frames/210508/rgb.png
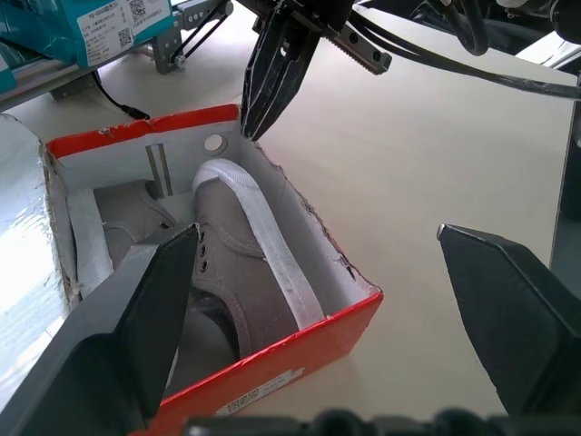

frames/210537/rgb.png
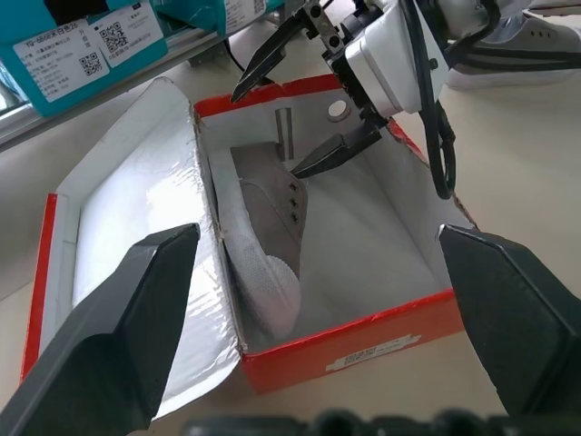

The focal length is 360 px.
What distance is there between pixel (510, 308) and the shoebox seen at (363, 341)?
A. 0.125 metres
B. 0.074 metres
A

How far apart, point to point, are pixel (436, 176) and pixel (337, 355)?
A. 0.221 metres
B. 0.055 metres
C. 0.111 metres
C

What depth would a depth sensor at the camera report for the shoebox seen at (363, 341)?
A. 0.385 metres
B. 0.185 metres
B

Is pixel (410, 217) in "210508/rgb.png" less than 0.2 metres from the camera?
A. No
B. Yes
A

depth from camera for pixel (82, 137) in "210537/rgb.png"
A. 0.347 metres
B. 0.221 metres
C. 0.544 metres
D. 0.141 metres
A

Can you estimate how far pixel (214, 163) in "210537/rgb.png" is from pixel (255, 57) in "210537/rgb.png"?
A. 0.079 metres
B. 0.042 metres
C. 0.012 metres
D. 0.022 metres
A

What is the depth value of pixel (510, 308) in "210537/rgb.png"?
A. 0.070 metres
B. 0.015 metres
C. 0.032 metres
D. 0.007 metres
A

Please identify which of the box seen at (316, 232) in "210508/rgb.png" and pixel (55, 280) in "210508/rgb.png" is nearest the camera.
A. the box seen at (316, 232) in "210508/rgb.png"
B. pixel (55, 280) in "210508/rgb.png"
B

